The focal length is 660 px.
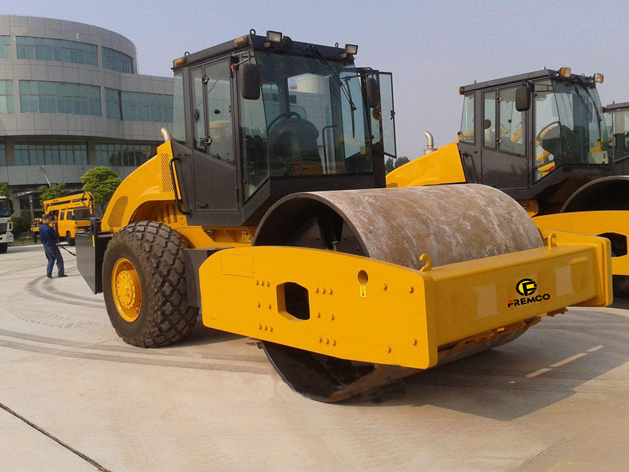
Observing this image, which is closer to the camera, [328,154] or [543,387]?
[543,387]

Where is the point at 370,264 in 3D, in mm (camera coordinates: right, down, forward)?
(310, 159, 3686)

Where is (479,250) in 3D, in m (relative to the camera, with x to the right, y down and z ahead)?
(1.10, 0.10, 4.41)

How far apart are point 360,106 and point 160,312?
8.49 ft

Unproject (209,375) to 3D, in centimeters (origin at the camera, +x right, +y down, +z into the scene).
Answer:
(-85, 113, 539)

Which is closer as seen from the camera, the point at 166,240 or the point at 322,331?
the point at 322,331

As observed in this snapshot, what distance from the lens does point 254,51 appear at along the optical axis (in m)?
5.28

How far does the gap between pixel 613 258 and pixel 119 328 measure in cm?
528

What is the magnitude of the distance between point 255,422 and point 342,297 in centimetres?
108

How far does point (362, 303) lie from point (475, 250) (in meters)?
1.05

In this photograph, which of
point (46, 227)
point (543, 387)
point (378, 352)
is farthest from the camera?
point (46, 227)

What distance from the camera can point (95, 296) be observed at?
10695mm

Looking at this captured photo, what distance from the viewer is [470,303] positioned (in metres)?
3.71

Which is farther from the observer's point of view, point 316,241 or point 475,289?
point 316,241

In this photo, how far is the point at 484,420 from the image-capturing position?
4109 millimetres

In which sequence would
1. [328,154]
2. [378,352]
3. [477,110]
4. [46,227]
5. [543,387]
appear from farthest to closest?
1. [46,227]
2. [477,110]
3. [328,154]
4. [543,387]
5. [378,352]

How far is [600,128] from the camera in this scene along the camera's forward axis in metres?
8.88

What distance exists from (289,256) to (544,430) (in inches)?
72.5

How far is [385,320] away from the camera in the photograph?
3.64 metres

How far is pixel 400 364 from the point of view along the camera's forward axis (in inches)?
142

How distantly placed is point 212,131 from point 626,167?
6.56 m

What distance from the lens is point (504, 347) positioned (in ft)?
19.2

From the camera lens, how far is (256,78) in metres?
4.93
